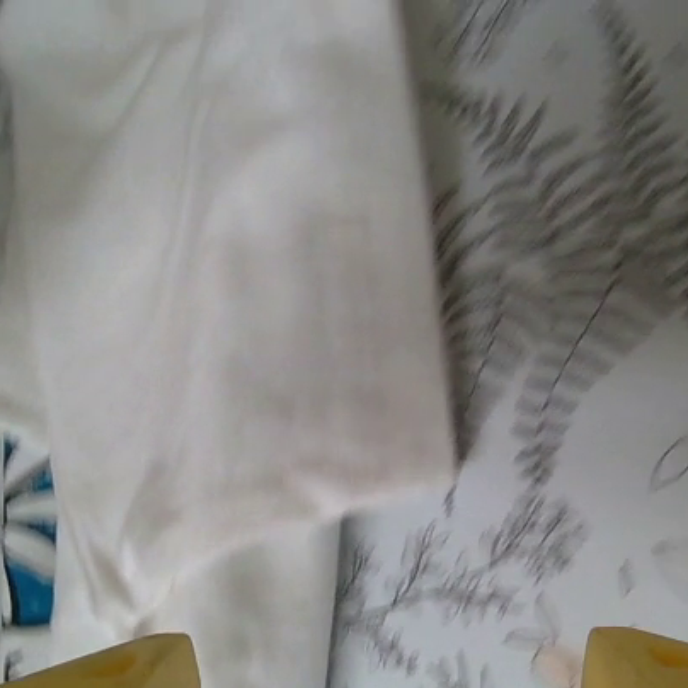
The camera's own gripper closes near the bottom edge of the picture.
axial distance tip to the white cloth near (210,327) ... 83 millimeters.
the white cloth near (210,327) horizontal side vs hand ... Left.
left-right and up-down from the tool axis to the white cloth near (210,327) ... Left 42 millimeters; up 22 millimeters.
